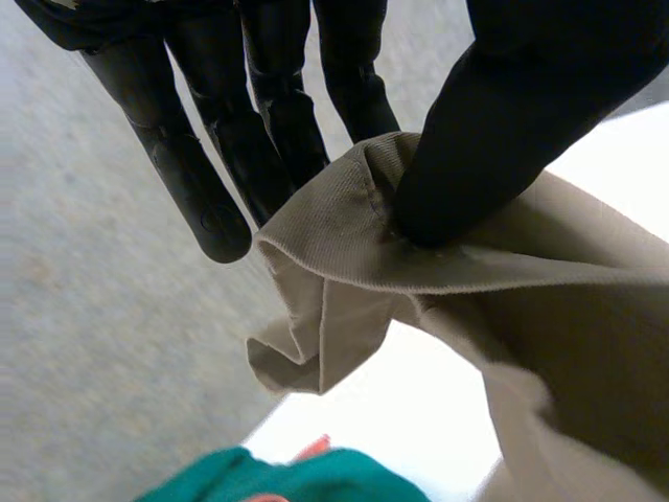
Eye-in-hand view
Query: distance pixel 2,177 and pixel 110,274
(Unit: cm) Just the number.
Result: 19.0
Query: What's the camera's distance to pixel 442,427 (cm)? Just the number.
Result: 42.6
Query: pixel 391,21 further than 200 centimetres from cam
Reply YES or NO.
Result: NO.
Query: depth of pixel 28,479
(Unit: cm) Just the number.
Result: 56.7
